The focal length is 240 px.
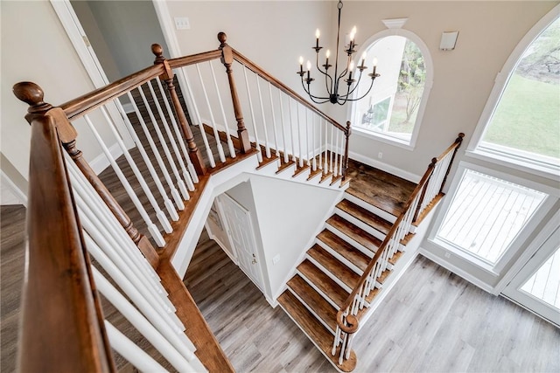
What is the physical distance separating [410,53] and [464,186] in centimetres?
207

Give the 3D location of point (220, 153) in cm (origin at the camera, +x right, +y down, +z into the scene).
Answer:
(-52, -29, 208)

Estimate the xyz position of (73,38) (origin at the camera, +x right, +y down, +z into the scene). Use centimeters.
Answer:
(-202, -145, 233)

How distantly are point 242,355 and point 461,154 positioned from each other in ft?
13.2

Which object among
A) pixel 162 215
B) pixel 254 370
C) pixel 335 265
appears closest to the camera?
pixel 162 215

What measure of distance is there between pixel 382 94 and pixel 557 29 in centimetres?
202

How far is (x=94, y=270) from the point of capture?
0.45 metres

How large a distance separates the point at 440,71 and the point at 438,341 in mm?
3584

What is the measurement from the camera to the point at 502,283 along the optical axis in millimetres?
3438

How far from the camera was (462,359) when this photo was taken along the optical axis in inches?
118

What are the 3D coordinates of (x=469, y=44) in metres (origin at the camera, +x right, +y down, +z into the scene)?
(2.21, -1.65, 2.77)

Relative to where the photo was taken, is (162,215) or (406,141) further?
(406,141)

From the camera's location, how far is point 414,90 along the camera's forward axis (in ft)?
11.7

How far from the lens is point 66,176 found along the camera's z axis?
0.52m

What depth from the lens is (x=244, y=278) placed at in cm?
422

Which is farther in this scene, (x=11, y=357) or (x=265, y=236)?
(x=265, y=236)

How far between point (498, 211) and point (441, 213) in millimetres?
658

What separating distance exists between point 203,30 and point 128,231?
2.51 meters

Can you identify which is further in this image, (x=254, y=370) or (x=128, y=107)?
(x=128, y=107)

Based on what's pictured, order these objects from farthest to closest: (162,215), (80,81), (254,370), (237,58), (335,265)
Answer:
(335,265) > (254,370) > (80,81) > (237,58) > (162,215)

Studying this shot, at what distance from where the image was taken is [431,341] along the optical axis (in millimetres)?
3191

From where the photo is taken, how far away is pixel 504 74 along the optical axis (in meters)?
2.61

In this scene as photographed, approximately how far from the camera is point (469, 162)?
10.4ft
